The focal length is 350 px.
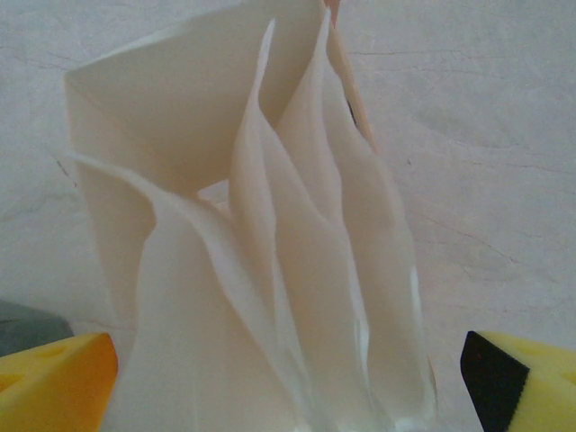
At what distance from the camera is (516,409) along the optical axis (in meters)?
0.073

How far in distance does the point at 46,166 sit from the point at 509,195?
0.745 ft

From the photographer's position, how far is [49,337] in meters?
0.159

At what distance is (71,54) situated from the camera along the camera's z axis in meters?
0.183

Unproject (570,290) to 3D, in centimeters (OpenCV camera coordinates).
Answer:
(13.2, 3.4, 16.2)

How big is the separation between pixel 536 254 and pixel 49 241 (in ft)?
0.757

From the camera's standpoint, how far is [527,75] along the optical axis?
7.10 inches

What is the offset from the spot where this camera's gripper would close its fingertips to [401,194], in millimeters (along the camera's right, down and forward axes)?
(55, -46, 77)

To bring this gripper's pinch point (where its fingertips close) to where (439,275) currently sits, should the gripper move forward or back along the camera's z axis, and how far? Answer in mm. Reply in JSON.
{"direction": "forward", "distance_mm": 70}

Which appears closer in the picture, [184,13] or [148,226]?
[148,226]

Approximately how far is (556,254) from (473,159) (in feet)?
0.190

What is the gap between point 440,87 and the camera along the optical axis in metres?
0.179

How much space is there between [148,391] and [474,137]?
7.55 inches

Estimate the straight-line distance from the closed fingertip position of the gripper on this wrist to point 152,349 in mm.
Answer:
83

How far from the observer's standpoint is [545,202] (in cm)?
16.9

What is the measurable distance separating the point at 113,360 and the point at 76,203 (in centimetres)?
10.4

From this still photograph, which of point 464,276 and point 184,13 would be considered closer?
point 464,276

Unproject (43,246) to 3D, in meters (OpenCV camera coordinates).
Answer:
(-0.114, 0.014, 0.166)

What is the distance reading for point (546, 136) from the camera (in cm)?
17.5

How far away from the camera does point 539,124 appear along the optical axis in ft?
0.577

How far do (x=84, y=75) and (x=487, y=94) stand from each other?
0.671ft

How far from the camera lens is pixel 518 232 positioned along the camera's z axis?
16.6 cm

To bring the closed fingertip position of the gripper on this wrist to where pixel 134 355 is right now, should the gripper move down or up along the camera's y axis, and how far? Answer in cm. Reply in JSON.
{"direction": "down", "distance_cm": 2.6}

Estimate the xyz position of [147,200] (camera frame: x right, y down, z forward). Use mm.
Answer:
(-65, -8, 167)
